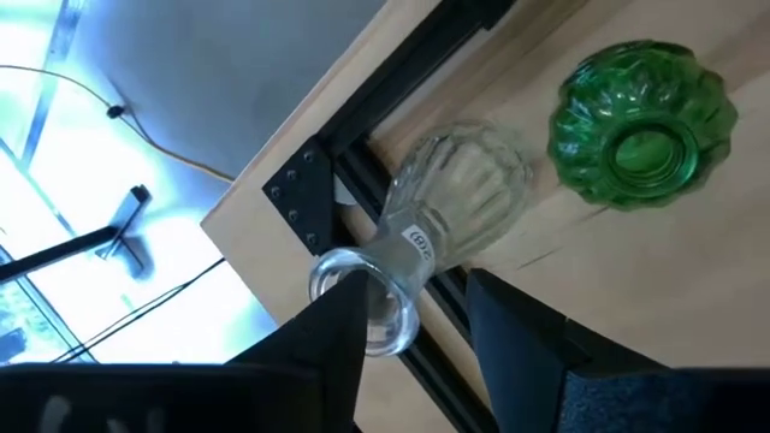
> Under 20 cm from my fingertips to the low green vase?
yes
